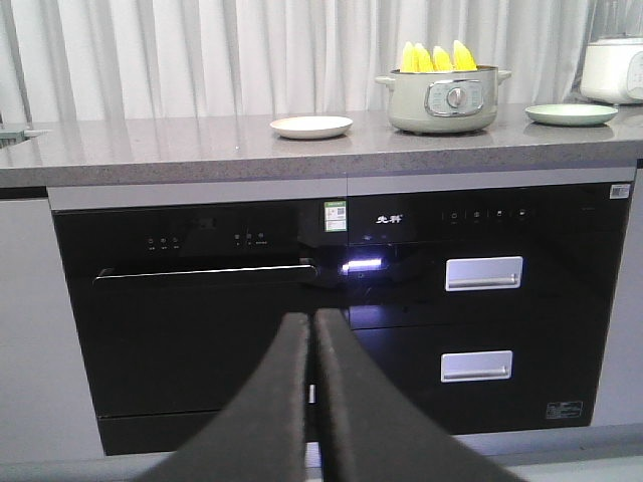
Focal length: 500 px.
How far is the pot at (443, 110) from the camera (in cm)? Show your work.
Physical span ≈ 12.3 cm
Edges: (442, 73), (445, 132)
Span in the image = √((445 - 442)² + (132 - 73)²) = 59 px
Depth = focal length · physical span / span in the image = 500 · 12.3 / 59 = 104.2 cm
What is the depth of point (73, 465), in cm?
121.2
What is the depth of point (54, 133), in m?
1.361
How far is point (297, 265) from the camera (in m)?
1.041
